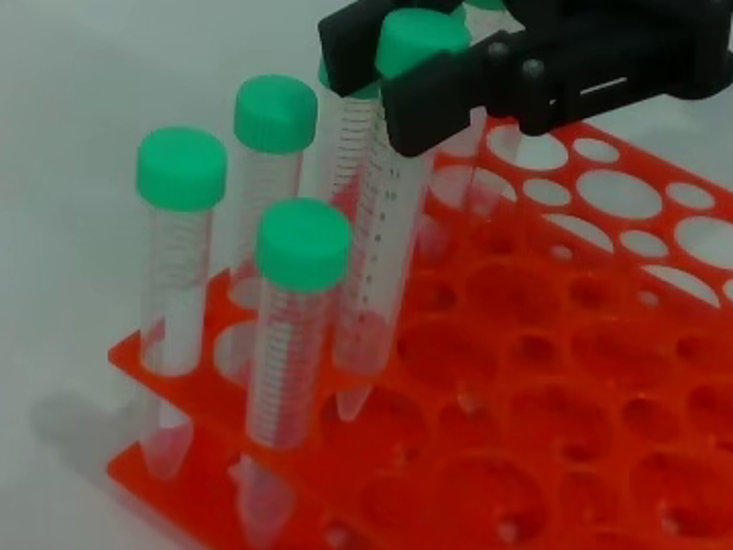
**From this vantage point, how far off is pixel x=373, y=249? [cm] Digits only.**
31.2

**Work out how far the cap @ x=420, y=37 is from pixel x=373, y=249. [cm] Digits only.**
5.5

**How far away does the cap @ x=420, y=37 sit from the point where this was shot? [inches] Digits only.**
11.4

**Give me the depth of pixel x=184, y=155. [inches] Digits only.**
10.7

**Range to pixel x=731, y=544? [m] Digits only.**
0.309

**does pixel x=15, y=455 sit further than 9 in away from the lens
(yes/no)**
yes

